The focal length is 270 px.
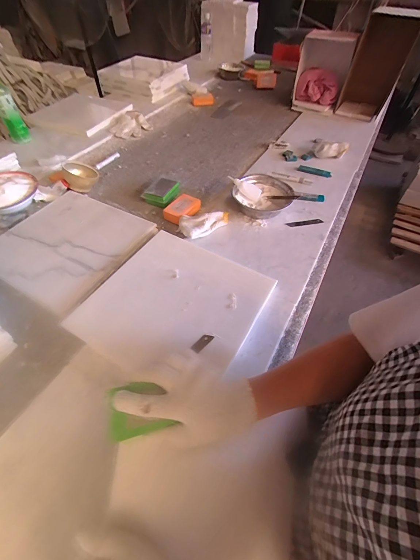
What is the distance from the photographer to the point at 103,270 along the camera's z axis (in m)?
0.58

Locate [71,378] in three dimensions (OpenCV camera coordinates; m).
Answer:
(-0.229, 0.163, 0.444)

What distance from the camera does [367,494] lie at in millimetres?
200

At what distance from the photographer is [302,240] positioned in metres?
0.66

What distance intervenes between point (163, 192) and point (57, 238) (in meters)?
0.29

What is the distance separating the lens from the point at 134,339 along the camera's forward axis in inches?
19.13

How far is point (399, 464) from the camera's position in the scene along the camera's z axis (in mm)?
188

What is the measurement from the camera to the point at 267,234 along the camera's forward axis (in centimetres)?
66.8

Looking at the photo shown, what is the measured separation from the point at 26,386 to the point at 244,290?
414 mm

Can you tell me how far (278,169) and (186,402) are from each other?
2.496ft

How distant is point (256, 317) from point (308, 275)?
0.18m

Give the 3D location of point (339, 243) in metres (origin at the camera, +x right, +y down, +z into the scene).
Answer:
(0.848, -0.240, 1.750)

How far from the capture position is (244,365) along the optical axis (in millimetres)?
456

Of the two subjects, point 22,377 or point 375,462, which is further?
point 22,377

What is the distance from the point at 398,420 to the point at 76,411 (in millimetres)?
414

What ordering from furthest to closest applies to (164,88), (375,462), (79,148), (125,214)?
(164,88)
(79,148)
(125,214)
(375,462)

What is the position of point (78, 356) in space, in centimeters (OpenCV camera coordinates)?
(-22.9, 13.3, 46.8)

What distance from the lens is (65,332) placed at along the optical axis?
49.7 centimetres

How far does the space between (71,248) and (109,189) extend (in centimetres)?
26.8

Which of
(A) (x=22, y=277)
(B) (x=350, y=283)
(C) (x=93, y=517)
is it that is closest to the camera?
(C) (x=93, y=517)

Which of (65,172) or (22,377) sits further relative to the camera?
(65,172)

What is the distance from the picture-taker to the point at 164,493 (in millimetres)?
314

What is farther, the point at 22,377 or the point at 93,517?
the point at 22,377
